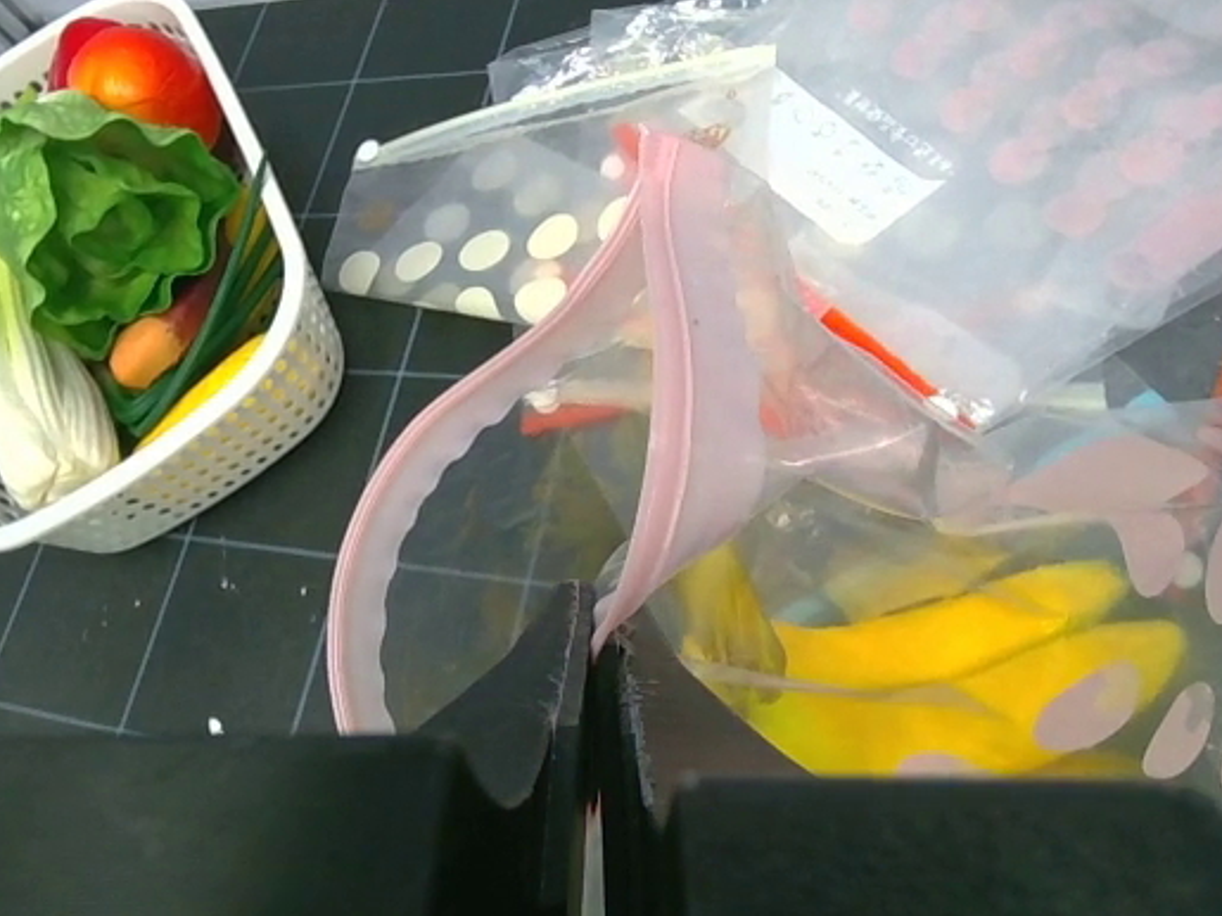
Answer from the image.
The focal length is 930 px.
The lettuce — how wide is it in reality, in meters?
Answer: 0.099
The basket — depth, in meters?
Answer: 0.456
